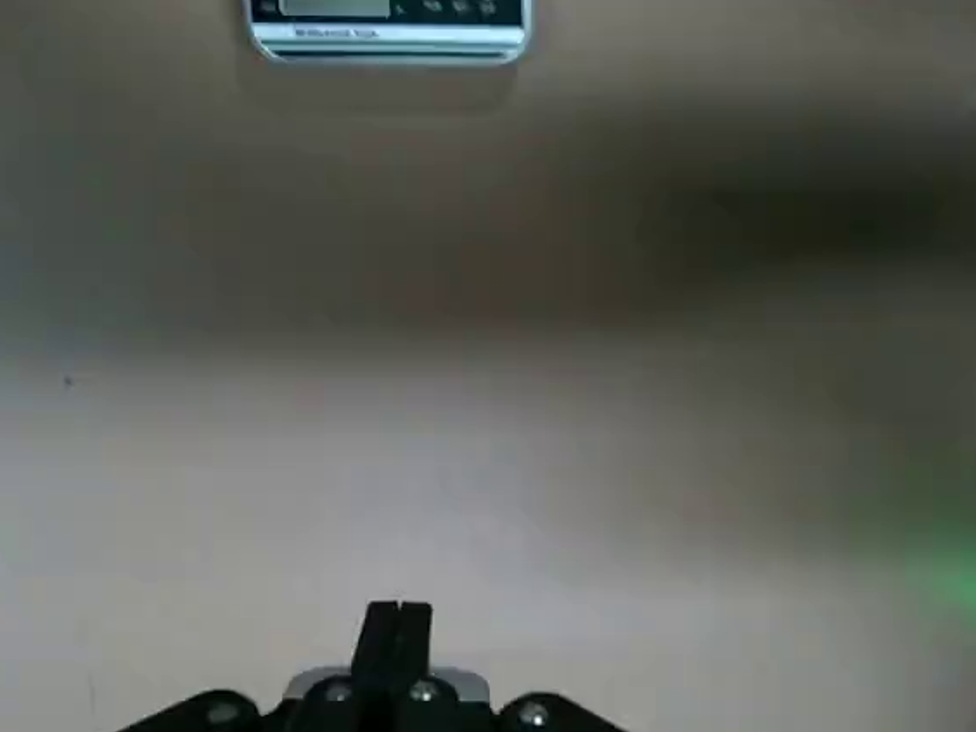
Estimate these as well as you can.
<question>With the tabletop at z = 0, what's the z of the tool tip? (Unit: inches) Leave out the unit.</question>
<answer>10</answer>
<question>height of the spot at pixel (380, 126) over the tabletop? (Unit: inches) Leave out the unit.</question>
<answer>0</answer>
